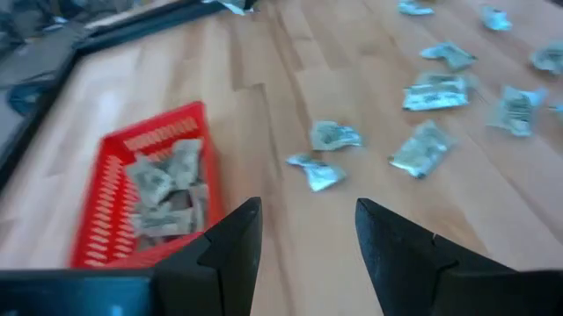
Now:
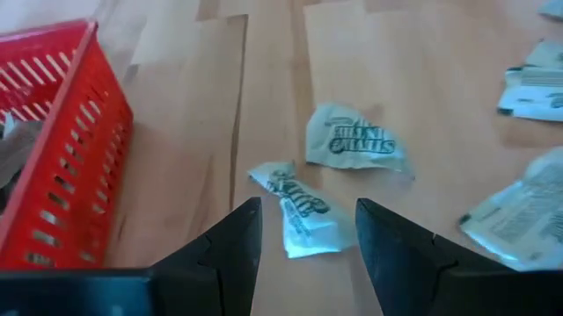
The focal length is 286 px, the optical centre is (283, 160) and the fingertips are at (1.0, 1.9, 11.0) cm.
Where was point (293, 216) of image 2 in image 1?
[312, 171]
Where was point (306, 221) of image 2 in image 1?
[318, 170]
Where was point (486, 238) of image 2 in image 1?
[401, 164]
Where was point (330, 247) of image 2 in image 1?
[332, 179]
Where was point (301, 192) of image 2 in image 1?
[314, 160]
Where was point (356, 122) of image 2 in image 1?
[335, 126]
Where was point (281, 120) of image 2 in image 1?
[296, 133]
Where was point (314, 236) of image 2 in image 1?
[324, 177]
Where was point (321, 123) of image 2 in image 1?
[317, 130]
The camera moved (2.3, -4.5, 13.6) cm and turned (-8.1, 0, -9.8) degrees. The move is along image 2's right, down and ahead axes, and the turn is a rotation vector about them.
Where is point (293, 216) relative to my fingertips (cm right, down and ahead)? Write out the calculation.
Same point in image 1: (312, 171)
Lens distortion: small
Corrected for the turn = (312, 171) rotated by (8.1, 0, 9.8) degrees = (313, 135)
Disparity in y = 135 − 216 = -81 px
Pixels from centre = 135 − 160 = -25 px
Depth = (focal length × move down − pixels from centre × move ahead) ÷ disparity = (286 × (-4.5) − (-25) × 13.6) ÷ (-81) = (-1287 − (-340)) ÷ (-81) = -947 ÷ (-81) = 11.7 cm
Right of the camera = (x − centre x) × depth ÷ focal length = (293 − 283) × 11.7 ÷ 286 = 0.4 cm
Down from the camera = (y − centre y) × depth ÷ focal length = (216 − 160) × 11.7 ÷ 286 = 2.3 cm
From the fingertips = (right, down, depth) − fingertips = (0.4, 2.3, 11.7) − (1.0, 1.9, 11.0) = (-0.6, 0.4, 0.7) cm
Between the fingers? maybe
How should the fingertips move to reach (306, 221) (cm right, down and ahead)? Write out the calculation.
Same point in image 1: (318, 170)
Lens distortion: small
Corrected for the turn = (318, 170) rotated by (8.1, 0, 9.8) degrees = (319, 136)
Disparity in y = 136 − 221 = -85 px
Pixels from centre = 136 − 160 = -24 px
Depth = (focal length × move down − pixels from centre × move ahead) ÷ disparity = (286 × (-4.5) − (-24) × 13.6) ÷ (-85) = (-1287 − (-326.4)) ÷ (-85) = -960.6 ÷ (-85) = 11.3 cm
Right of the camera = (x − centre x) × depth ÷ focal length = (306 − 283) × 11.3 ÷ 286 = 0.9 cm
Down from the camera = (y − centre y) × depth ÷ focal length = (221 − 160) × 11.3 ÷ 286 = 2.4 cm
From the fingertips = (right, down, depth) − fingertips = (0.9, 2.4, 11.3) − (1.0, 1.9, 11.0) = (-0.1, 0.5, 0.3) cm
Between the fingers? yes
